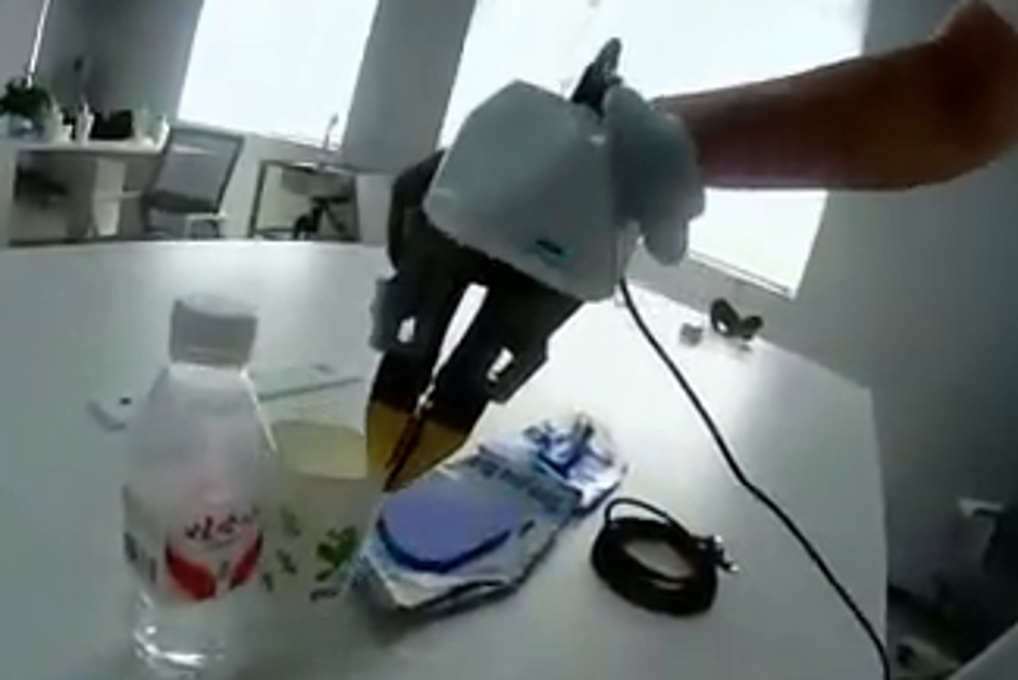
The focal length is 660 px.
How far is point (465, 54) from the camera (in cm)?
283.2
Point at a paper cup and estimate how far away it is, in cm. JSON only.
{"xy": [327, 496], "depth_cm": 28.4}
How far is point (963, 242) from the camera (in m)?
1.761
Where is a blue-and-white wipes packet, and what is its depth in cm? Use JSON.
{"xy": [458, 537], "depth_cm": 44.4}
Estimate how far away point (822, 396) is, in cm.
134.6
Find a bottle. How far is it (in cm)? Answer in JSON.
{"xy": [202, 449], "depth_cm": 23.0}
